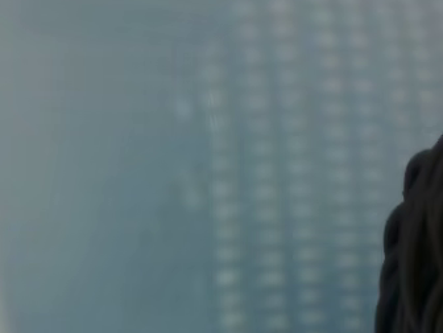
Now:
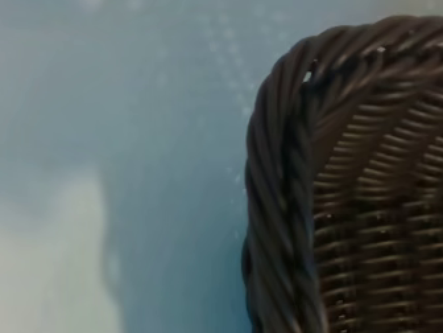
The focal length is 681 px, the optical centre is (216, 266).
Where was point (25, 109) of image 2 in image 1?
[149, 23]
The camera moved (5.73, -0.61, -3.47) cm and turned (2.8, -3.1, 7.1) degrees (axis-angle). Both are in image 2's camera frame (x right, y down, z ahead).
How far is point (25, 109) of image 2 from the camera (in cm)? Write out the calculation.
In image 1: (149, 23)
Lens distortion: small
Corrected for the turn = (149, 23) rotated by (-2.8, 3.1, -7.1) degrees = (160, 69)
Parallax in x = 160 − 25 = 135 px
Pixels from centre = 160 − 216 = -56 px
Depth = (focal length × move right − pixels from centre × move ahead) / parallax = (681 × 5.73 − (-56) × (-3.47)) / 135 = (3902.13 − 194.32) / 135 = 3707.81 / 135 = 27.5 cm
